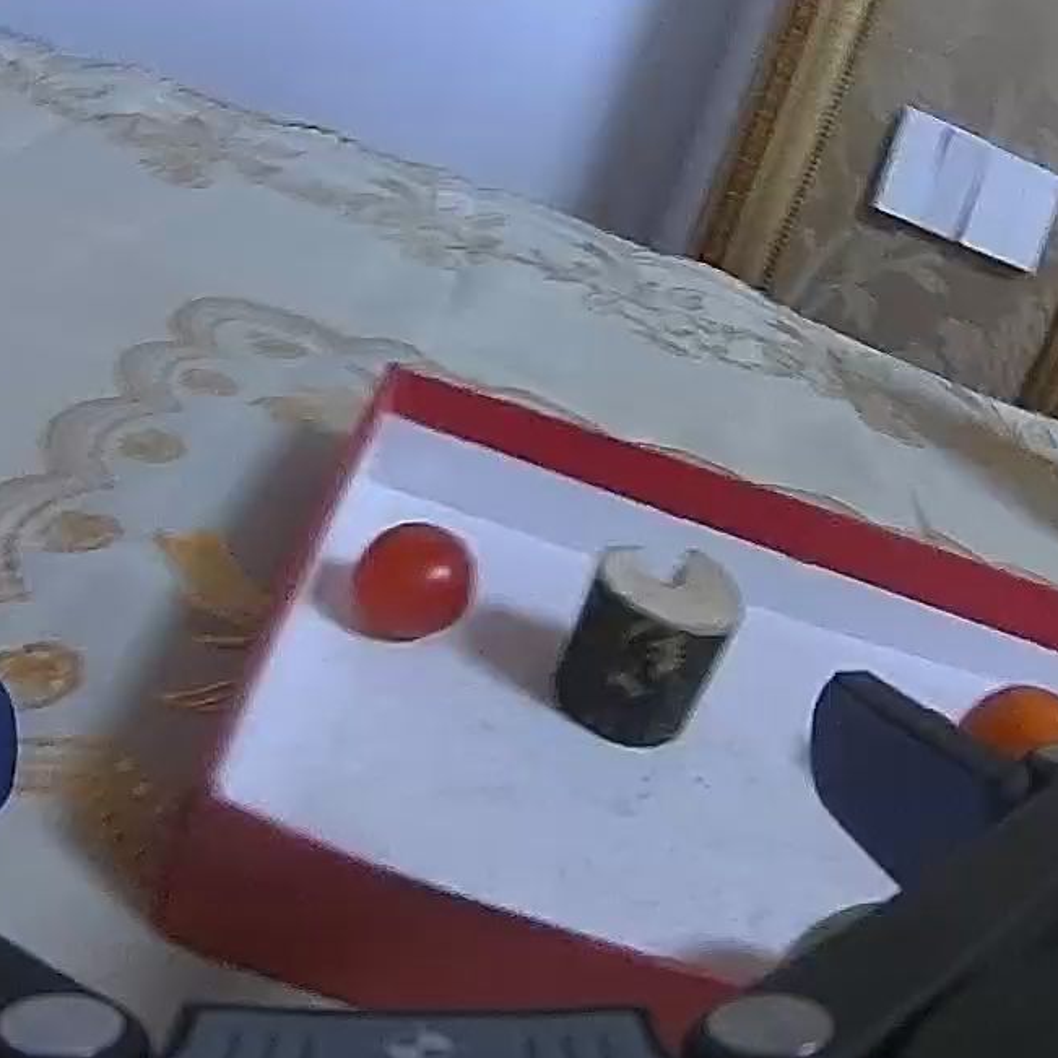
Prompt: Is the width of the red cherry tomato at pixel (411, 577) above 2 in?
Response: no

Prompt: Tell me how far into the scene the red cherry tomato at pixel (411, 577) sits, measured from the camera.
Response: 0.27 m

